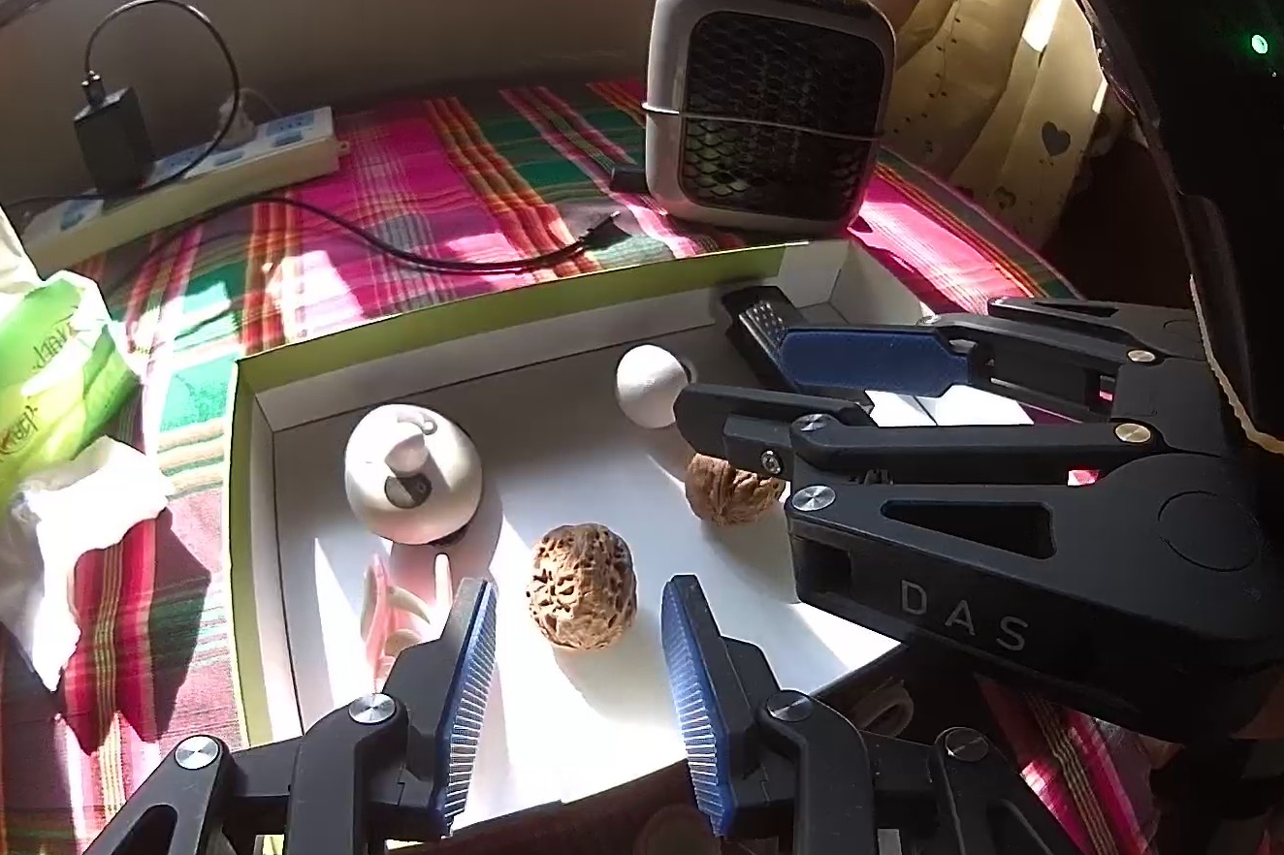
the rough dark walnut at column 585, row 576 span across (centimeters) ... 2.5
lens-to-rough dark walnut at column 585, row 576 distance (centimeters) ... 13.3
